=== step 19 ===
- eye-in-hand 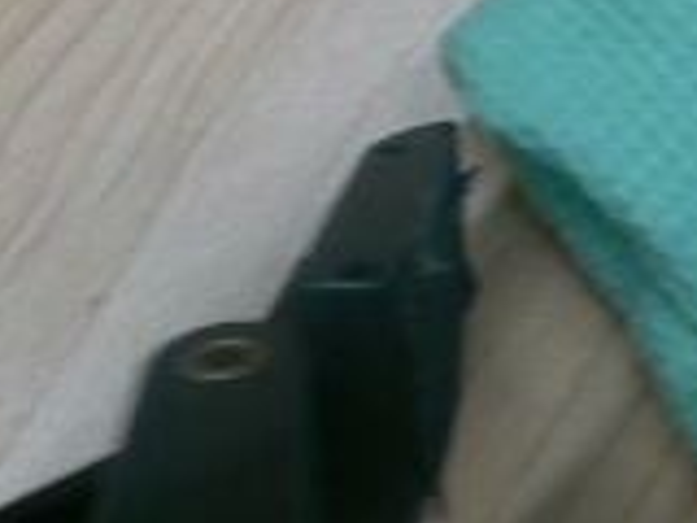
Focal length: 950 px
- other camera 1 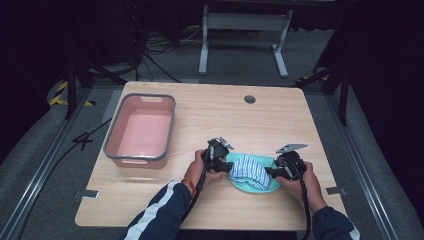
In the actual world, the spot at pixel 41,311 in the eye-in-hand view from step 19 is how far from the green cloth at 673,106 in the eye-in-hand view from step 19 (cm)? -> 7.6 centimetres
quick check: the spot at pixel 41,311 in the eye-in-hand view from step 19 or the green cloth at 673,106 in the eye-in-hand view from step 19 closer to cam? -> The green cloth at 673,106 in the eye-in-hand view from step 19
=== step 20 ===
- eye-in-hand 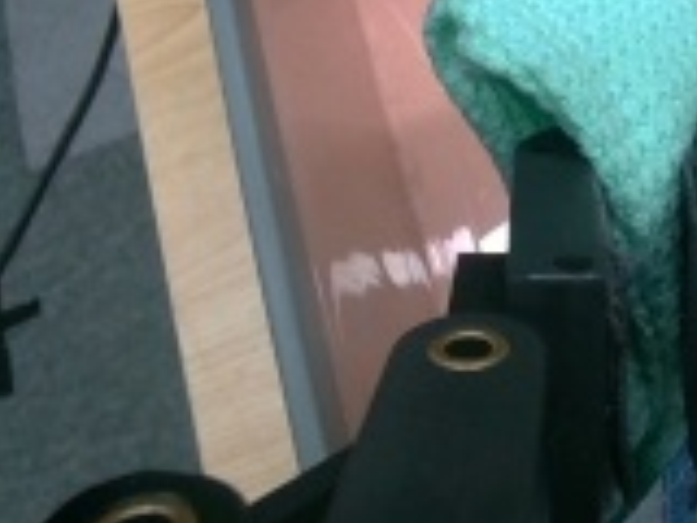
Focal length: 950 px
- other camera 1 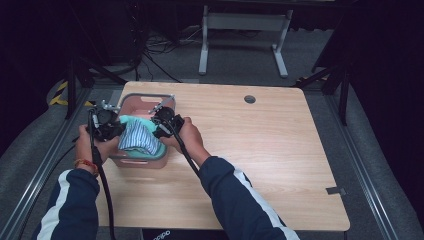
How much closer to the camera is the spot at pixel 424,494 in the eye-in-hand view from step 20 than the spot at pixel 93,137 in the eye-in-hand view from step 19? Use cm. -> 6.3 centimetres
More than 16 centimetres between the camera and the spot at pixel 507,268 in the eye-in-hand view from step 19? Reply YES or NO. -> NO
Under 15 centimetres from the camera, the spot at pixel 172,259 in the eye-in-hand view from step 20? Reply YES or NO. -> NO
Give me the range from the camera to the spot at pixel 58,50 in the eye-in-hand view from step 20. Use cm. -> 120.9 centimetres
